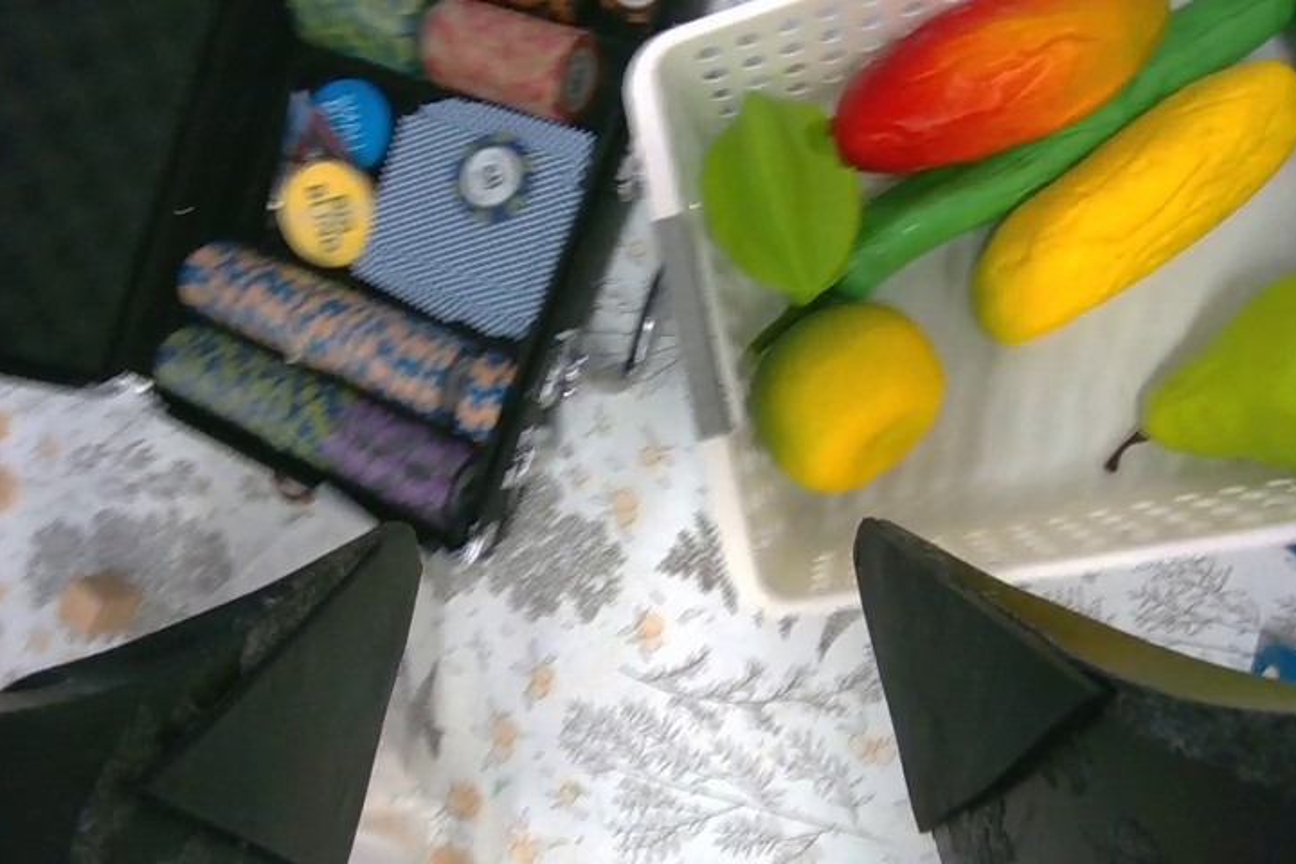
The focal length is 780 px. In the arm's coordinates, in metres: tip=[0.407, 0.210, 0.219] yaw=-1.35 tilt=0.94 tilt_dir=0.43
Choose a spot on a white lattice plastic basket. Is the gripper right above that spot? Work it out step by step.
White lattice plastic basket: pixel (726, 486)
Going straight down, the gripper lands at: (740, 507)
Error right in the picture ~ -0.004 m
Error up in the picture ~ 0.006 m
Picture right, in the arm's axes = (cos(yaw), sin(yaw)) = (cos(-1.35), sin(-1.35)) = (0.219, -0.976)
Picture up, in the arm's axes = (-sin(yaw), cos(yaw)) = (0.976, 0.219)
Move = error right * picture right + error up * picture up = -0.004 * (0.219, -0.976) + 0.006 * (0.976, 0.219) = (0.005, 0.005) m
New position = tip + move = (0.407, 0.210) + (0.005, 0.005) = (0.412, 0.215) m
Distance to move = sqrt(0.005**2 + 0.005**2) = 0.007 m
Lined up (within 0.02 m)? 0.007 < 0.02, so yes
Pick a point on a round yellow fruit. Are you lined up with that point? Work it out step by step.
Round yellow fruit: pixel (846, 395)
Going straight down, the gripper lands at: (740, 507)
Error right in the picture ~ 0.036 m
Error up in the picture ~ 0.038 m
Picture right, in the arm's axes = (cos(yaw), sin(yaw)) = (cos(-1.35), sin(-1.35)) = (0.219, -0.976)
Picture up, in the arm's axes = (-sin(yaw), cos(yaw)) = (0.976, 0.219)
Move = error right * picture right + error up * picture up = 0.036 * (0.219, -0.976) + 0.038 * (0.976, 0.219) = (0.045, -0.027) m
New position = tip + move = (0.407, 0.210) + (0.045, -0.027) = (0.452, 0.183) m
Distance to move = sqrt(0.045**2 + (-0.027)**2) = 0.052 m
Lined up (within 0.02 m)? 0.052 >= 0.02, so no
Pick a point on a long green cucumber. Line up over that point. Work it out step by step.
Long green cucumber: pixel (985, 189)
Going straight down, the gripper lands at: (740, 507)
Error right in the picture ~ 0.088 m
Error up in the picture ~ 0.119 m
Picture right, in the arm's axes = (cos(yaw), sin(yaw)) = (cos(-1.35), sin(-1.35)) = (0.219, -0.976)
Picture up, in the arm's axes = (-sin(yaw), cos(yaw)) = (0.976, 0.219)
Move = error right * picture right + error up * picture up = 0.088 * (0.219, -0.976) + 0.119 * (0.976, 0.219) = (0.135, -0.060) m
New position = tip + move = (0.407, 0.210) + (0.135, -0.060) = (0.542, 0.150) m
Distance to move = sqrt(0.135**2 + (-0.060)**2) = 0.148 m
Lined up already (within 0.02 m)? 0.148 >= 0.02, so no
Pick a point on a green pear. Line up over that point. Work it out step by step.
Green pear: pixel (1291, 369)
Going straight down, the gripper lands at: (740, 507)
Error right in the picture ~ 0.175 m
Error up in the picture ~ 0.043 m
Picture right, in the arm's axes = (cos(yaw), sin(yaw)) = (cos(-1.35), sin(-1.35)) = (0.219, -0.976)
Picture up, in the arm's axes = (-sin(yaw), cos(yaw)) = (0.976, 0.219)
Move = error right * picture right + error up * picture up = 0.175 * (0.219, -0.976) + 0.043 * (0.976, 0.219) = (0.080, -0.161) m
New position = tip + move = (0.407, 0.210) + (0.080, -0.161) = (0.487, 0.049) m
Distance to move = sqrt(0.080**2 + (-0.161)**2) = 0.180 m
Lined up already (within 0.02 m)? 0.180 >= 0.02, so no
